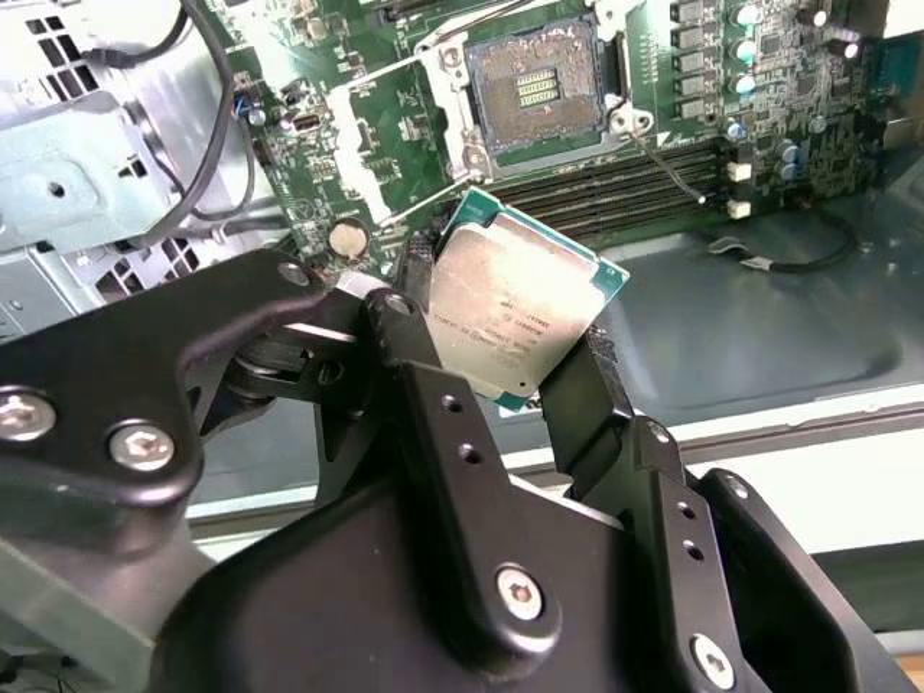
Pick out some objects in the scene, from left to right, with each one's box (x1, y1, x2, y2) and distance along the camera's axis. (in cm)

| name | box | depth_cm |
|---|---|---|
| black cable | [81, 7, 189, 69] | 26.8 |
| black cable | [178, 215, 290, 240] | 32.9 |
| green motherboard | [206, 0, 881, 277] | 27.3 |
| black cable | [709, 208, 859, 274] | 28.9 |

